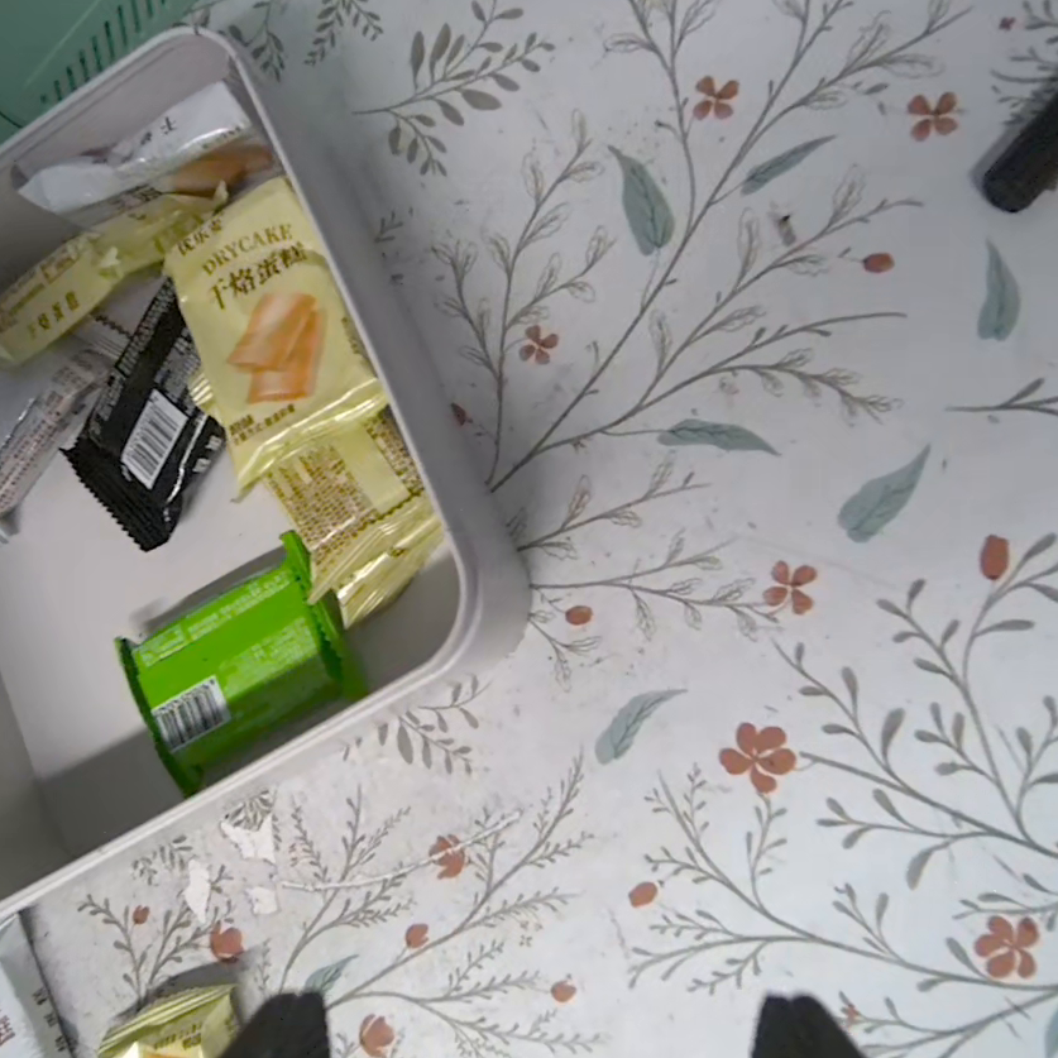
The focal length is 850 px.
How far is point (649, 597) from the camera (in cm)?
25.7
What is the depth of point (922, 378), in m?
0.243
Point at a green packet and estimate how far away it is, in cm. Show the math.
Location: (239, 665)
Edges: (143, 720), (337, 607)
Size in the image = sqrt((337 - 143)^2 + (720 - 607)^2) = 225 px
Real size: about 7.2 cm
Depth = focal length * real size / size in the image = 850 * 7.2 / 225 = 27.2 cm
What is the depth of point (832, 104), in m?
0.254
